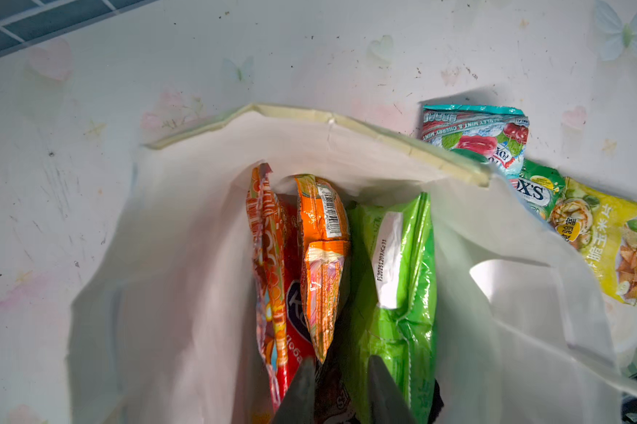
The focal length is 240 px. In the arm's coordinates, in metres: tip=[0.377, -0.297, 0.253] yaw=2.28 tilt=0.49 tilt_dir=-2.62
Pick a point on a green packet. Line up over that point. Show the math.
Green packet: at (391, 305)
Where the gripper would land: (334, 319)
Error right in the picture ≈ 0.030 m
Error up in the picture ≈ 0.009 m
Picture right, in the arm's axes = (cos(yaw), sin(yaw)) = (cos(2.28), sin(2.28)) = (-0.651, 0.759)
Picture up, in the arm's axes = (-sin(yaw), cos(yaw)) = (-0.759, -0.651)
Move = error right × picture right + error up × picture up = 0.030 × (-0.651, 0.759) + 0.009 × (-0.759, -0.651) = (-0.026, 0.017) m
Target = tip + move = (0.377, -0.297) + (-0.026, 0.017) = (0.351, -0.280) m
Length of the move = √((-0.026)² + 0.017²) = 0.031 m
Already lined up (within 0.02 m)? 0.031 ≥ 0.02, so no
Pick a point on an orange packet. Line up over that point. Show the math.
Orange packet: at (323, 229)
Where the gripper would land: (334, 319)
Error right in the picture ≈ -0.006 m
Error up in the picture ≈ 0.046 m
Picture right, in the arm's axes = (cos(yaw), sin(yaw)) = (cos(2.28), sin(2.28)) = (-0.651, 0.759)
Picture up, in the arm's axes = (-sin(yaw), cos(yaw)) = (-0.759, -0.651)
Move = error right × picture right + error up × picture up = -0.006 × (-0.651, 0.759) + 0.046 × (-0.759, -0.651) = (-0.031, -0.035) m
Target = tip + move = (0.377, -0.297) + (-0.031, -0.035) = (0.346, -0.332) m
Length of the move = √((-0.031)² + (-0.035)²) = 0.047 m
Already lined up (within 0.02 m)? 0.047 ≥ 0.02, so no
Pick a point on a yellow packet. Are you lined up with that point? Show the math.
Yellow packet: at (609, 226)
Where the gripper would land: (334, 319)
Error right in the picture ≈ 0.375 m
Error up in the picture ≈ 0.045 m
Picture right, in the arm's axes = (cos(yaw), sin(yaw)) = (cos(2.28), sin(2.28)) = (-0.651, 0.759)
Picture up, in the arm's axes = (-sin(yaw), cos(yaw)) = (-0.759, -0.651)
Move = error right × picture right + error up × picture up = 0.375 × (-0.651, 0.759) + 0.045 × (-0.759, -0.651) = (-0.278, 0.255) m
Target = tip + move = (0.377, -0.297) + (-0.278, 0.255) = (0.099, -0.042) m
Length of the move = √((-0.278)² + 0.255²) = 0.377 m
Lined up (within 0.02 m)? 0.377 ≥ 0.02, so no
